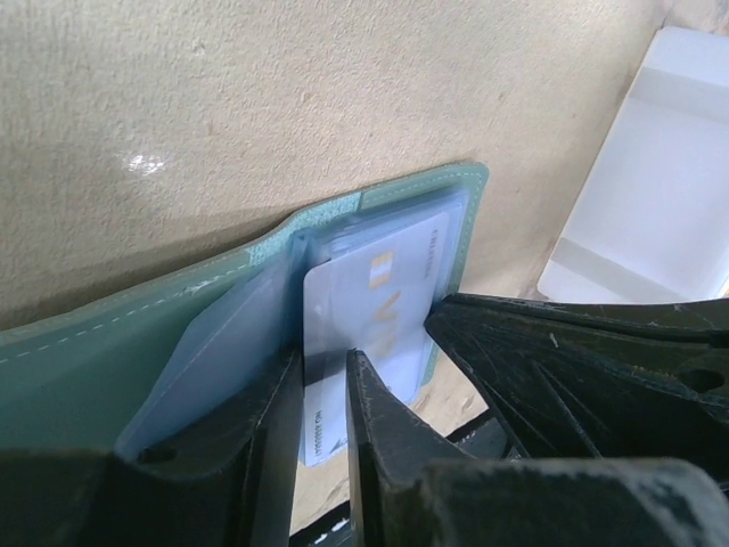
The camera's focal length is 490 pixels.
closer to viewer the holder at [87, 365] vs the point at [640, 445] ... the holder at [87, 365]
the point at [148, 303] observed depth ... 100mm
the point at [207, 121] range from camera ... 95mm
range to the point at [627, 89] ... 246mm
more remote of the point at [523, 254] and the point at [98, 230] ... the point at [523, 254]
